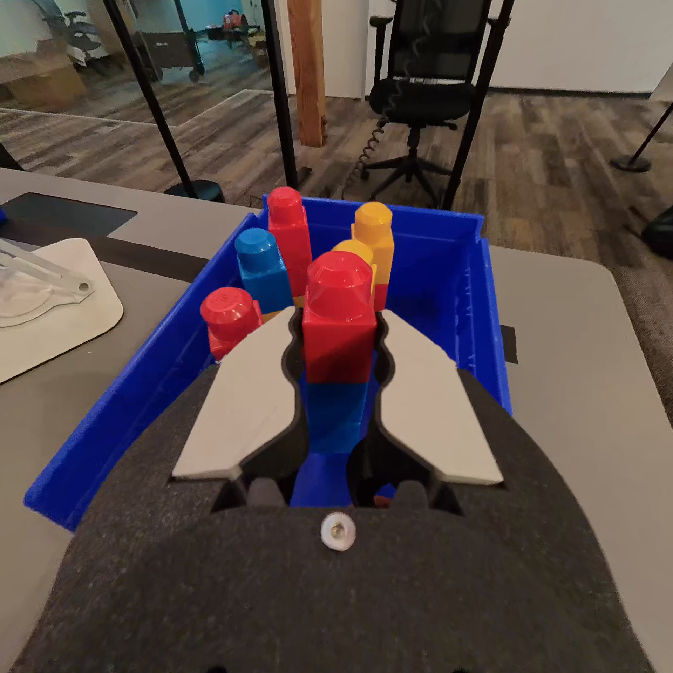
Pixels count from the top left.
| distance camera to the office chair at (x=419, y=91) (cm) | 142.3 |
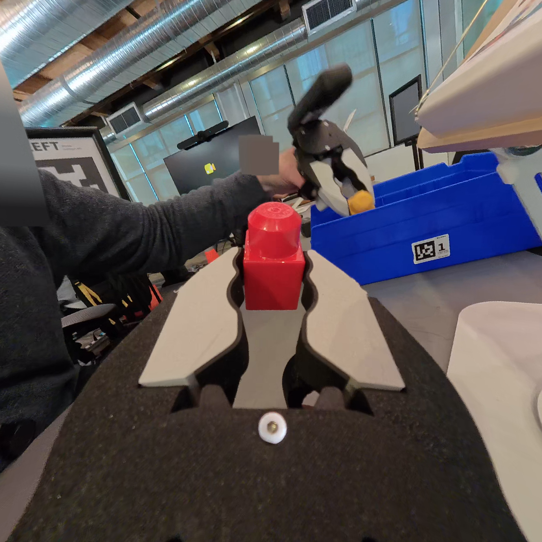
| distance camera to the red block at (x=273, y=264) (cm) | 11.1 |
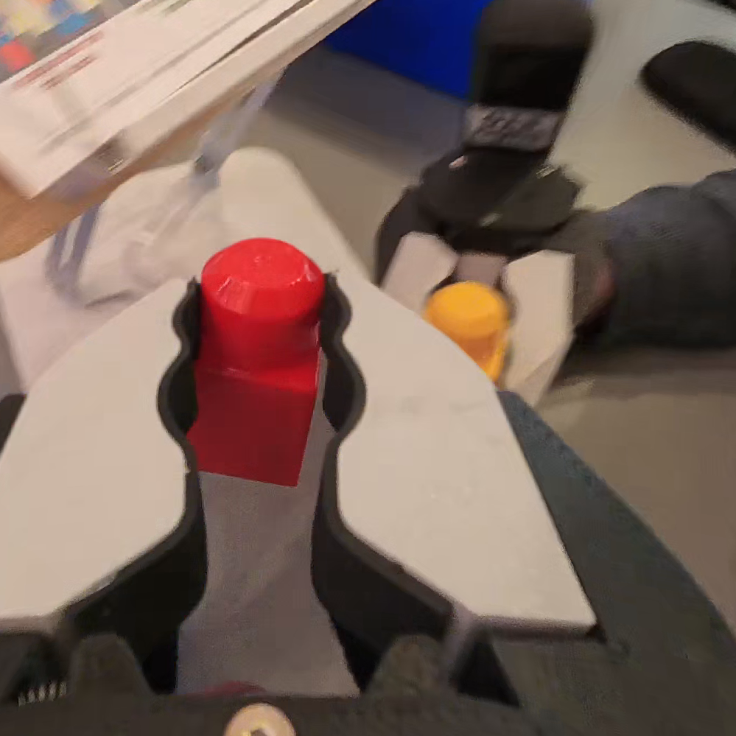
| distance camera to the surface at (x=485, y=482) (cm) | 8.3 |
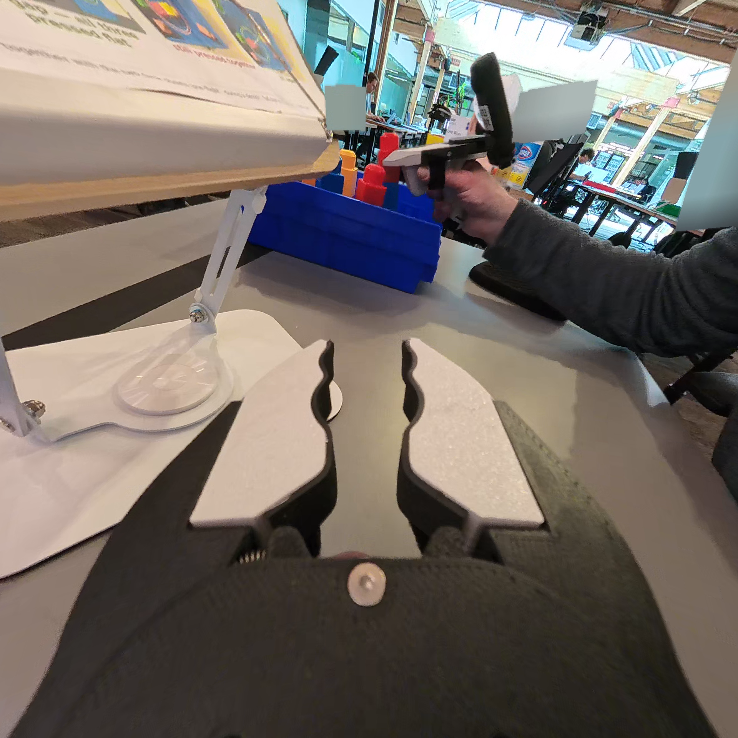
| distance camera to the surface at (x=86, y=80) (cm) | 8.6 |
